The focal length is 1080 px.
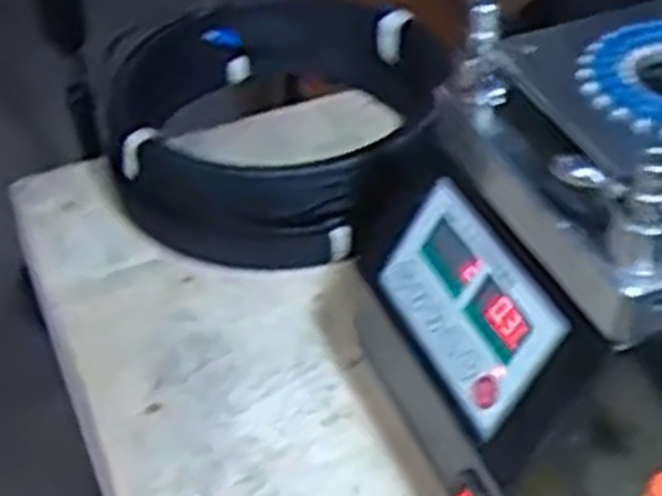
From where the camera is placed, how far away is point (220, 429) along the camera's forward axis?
2.588 ft

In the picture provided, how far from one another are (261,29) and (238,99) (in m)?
0.076

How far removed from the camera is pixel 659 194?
0.523 m

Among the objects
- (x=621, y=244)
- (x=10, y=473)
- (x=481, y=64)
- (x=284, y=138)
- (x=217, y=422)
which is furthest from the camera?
(x=10, y=473)

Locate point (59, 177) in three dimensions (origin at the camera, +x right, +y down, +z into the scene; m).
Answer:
(-0.254, -0.066, 1.017)

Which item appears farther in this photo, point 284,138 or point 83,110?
point 83,110

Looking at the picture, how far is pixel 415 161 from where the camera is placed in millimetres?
859

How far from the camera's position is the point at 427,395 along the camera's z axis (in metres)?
0.832

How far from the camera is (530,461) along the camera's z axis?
1.995 feet

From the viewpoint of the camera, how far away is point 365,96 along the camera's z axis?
1.113 metres

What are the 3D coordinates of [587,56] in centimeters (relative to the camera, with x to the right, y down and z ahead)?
(15.5, -11.6, 64.5)

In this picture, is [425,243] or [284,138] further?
[284,138]

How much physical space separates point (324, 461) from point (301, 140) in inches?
16.40

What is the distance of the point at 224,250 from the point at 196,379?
13.6 centimetres

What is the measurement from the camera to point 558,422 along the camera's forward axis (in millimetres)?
599

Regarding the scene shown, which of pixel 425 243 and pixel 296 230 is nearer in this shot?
pixel 425 243

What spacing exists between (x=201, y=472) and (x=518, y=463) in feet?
0.834

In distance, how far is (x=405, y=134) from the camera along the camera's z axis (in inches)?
34.16

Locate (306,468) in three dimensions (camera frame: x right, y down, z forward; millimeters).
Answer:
(-17, 154, 760)

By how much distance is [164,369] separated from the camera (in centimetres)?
82.5

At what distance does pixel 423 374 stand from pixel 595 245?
0.286 meters

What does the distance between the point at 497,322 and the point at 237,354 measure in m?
0.275

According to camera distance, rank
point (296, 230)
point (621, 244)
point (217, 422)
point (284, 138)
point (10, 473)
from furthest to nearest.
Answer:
point (10, 473), point (284, 138), point (296, 230), point (217, 422), point (621, 244)
